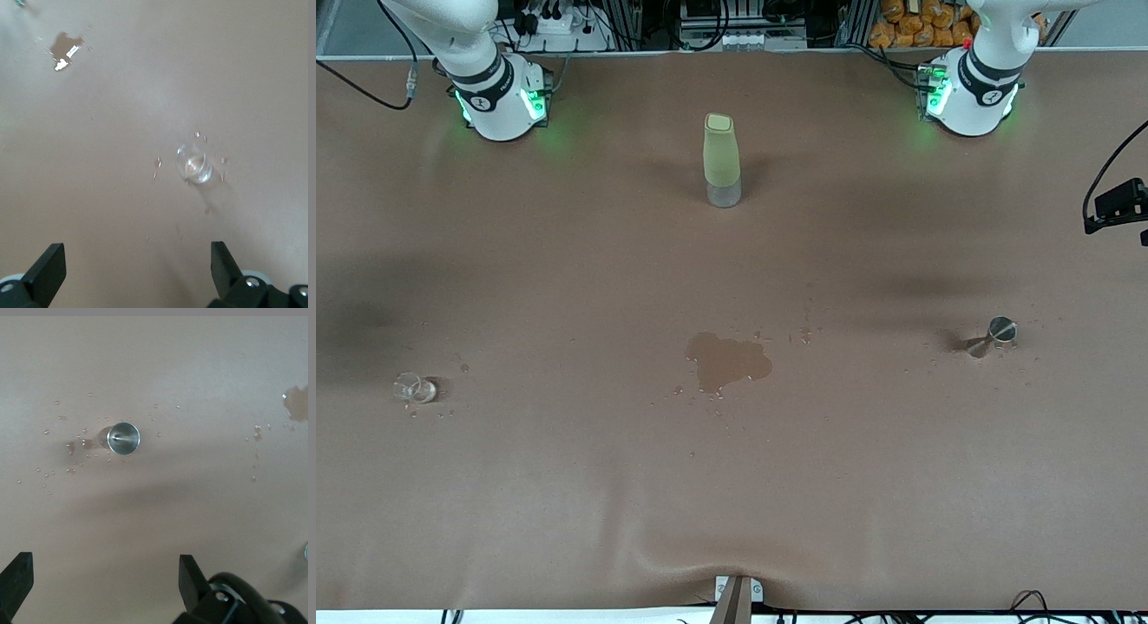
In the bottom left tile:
Operator: Where does the steel jigger @ (123, 438) sit laterally compared with the fingertips?
Robot: 0.5 in to the right
Operator: The steel jigger @ (123, 438) — how far ahead of the fingertips along the approach axis?
Robot: 8.2 in
